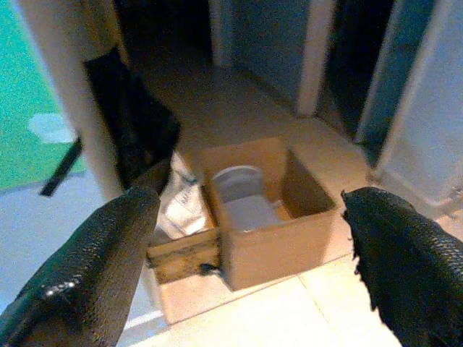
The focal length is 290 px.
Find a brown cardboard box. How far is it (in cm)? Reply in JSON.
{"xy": [259, 256], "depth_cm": 78.7}
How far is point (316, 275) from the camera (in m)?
0.889
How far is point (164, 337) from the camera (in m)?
0.783
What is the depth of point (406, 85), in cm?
92.9
